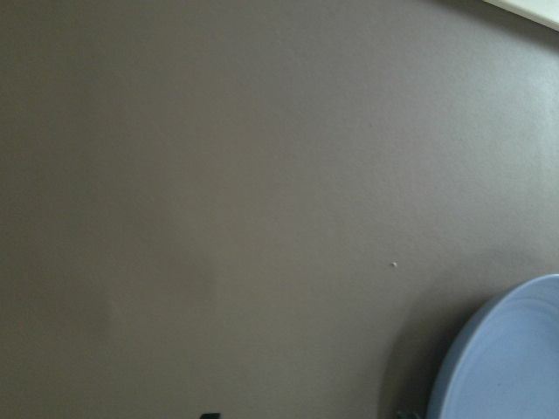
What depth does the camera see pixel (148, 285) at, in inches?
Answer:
Approx. 7.9 inches
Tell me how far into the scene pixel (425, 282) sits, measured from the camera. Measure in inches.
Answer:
Approx. 10.5 inches
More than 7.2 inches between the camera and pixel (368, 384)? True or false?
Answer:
True
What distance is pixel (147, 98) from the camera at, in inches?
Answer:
Approx. 8.0 inches
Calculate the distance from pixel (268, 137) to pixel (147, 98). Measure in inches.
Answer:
Approx. 2.6 inches
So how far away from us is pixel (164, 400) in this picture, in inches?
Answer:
Approx. 8.0 inches
